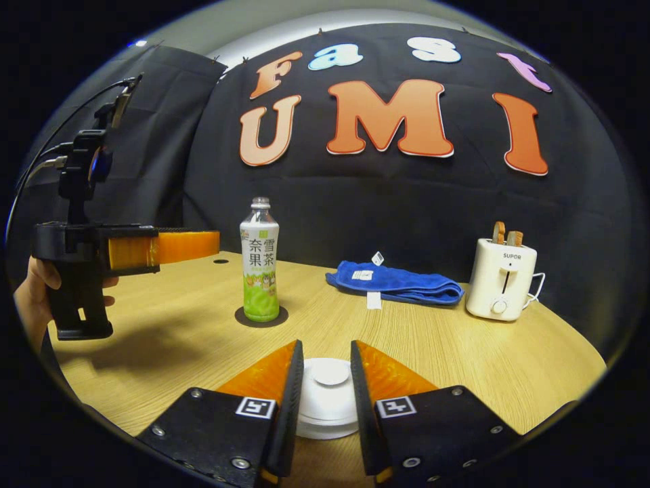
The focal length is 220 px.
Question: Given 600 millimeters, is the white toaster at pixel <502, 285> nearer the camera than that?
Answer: yes

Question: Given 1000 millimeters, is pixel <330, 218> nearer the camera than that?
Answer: yes

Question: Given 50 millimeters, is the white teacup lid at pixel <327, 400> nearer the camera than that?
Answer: no

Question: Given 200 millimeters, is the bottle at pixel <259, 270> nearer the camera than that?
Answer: no

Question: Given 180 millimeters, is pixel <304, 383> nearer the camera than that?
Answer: yes

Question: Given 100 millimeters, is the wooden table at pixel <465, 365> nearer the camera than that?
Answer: no

